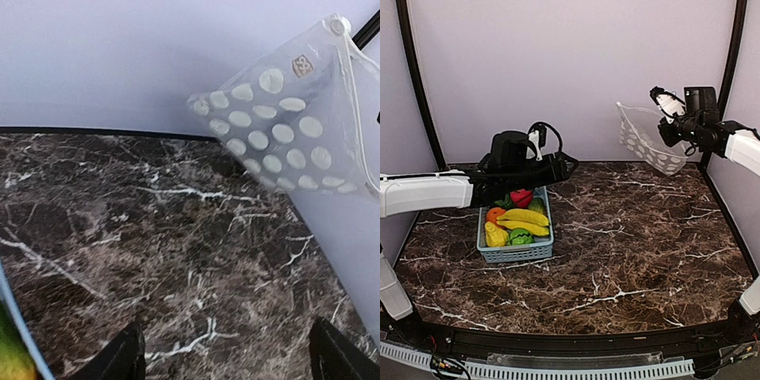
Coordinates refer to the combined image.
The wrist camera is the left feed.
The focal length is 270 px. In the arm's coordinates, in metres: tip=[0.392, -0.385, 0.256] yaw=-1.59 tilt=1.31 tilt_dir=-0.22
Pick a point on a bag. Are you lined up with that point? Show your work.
Bag: pixel (284, 134)
Spot straight below the gripper: (97, 375)
Error right in the image ≈ 0.097 m
Error up in the image ≈ 0.250 m
Image right, in the arm's axes = (cos(yaw), sin(yaw)) = (cos(-1.59), sin(-1.59)) = (-0.019, -1.000)
Image up, in the arm's axes = (-sin(yaw), cos(yaw)) = (1.000, -0.019)
Move = error right * image right + error up * image up = 0.097 * (-0.019, -1.000) + 0.250 * (1.000, -0.019) = (0.248, -0.102) m
Goal = tip + move = (0.392, -0.385) + (0.248, -0.102) = (0.640, -0.487) m
Length of the move = sqrt(0.248^2 + (-0.102)^2) = 0.268 m
Lined up (within 0.02 m)? 0.268 >= 0.02, so no
